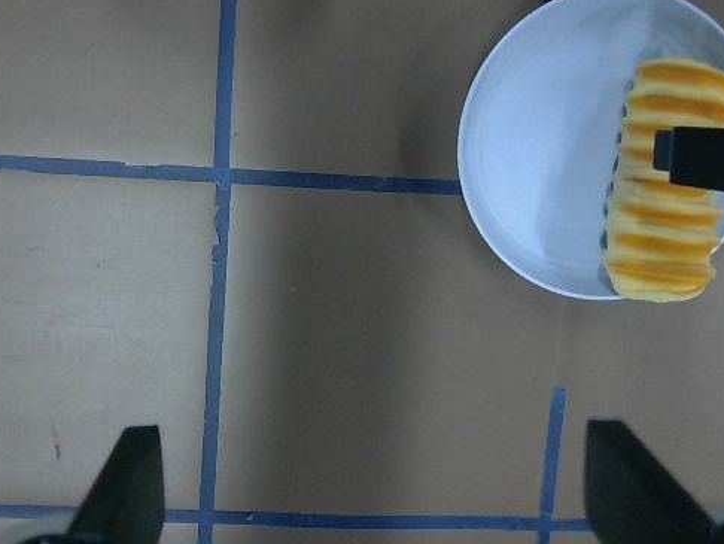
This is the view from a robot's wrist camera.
### Would you say the bread @ [660, 222] is left or right of the gripper?
a) right
b) left
a) right

### Find the gripper-frame vertical offset from the pointing axis to the bread @ [660, 222].
10 mm up

### Advance the TCP 120 mm along its approach direction: would it remain short of the bread @ [660, 222]?
a) No
b) Yes
b) Yes

### Which way must you shift to be aligned with the plate @ [538, 137]: left or right?
a) right
b) left
a) right

